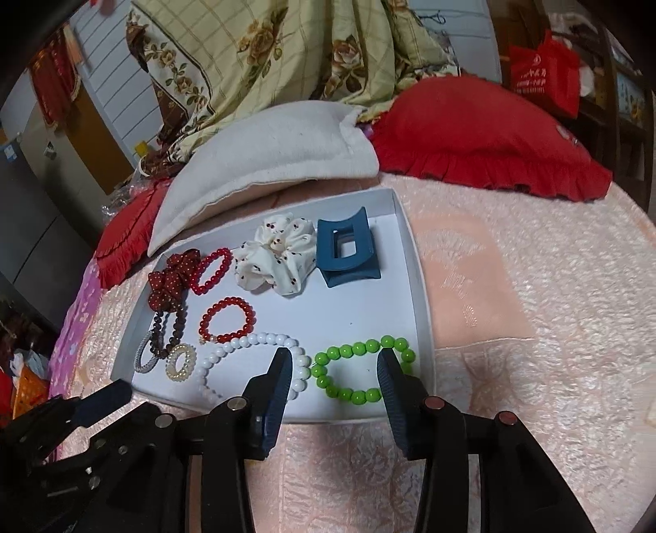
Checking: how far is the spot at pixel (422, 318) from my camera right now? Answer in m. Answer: 0.158 m
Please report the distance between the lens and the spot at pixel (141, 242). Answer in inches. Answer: 15.1 in
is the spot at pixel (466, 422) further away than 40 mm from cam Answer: Yep
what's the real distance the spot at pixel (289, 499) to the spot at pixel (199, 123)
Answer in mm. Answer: 1021 mm
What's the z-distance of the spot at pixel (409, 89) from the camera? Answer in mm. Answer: 336 mm
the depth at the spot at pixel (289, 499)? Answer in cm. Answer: 12.6 cm
